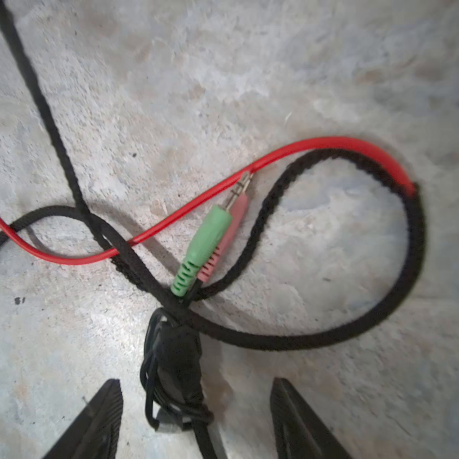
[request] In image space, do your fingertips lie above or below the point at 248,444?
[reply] above
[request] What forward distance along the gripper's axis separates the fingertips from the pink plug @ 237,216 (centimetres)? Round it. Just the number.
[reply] 3
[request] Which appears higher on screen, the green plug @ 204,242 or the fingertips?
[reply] the green plug @ 204,242
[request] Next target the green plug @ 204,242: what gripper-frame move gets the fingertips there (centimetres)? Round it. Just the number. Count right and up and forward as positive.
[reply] +0, +5, +2
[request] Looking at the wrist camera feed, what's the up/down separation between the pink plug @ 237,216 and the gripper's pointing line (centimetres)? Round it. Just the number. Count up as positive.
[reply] +5
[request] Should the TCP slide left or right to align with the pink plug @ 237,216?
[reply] right
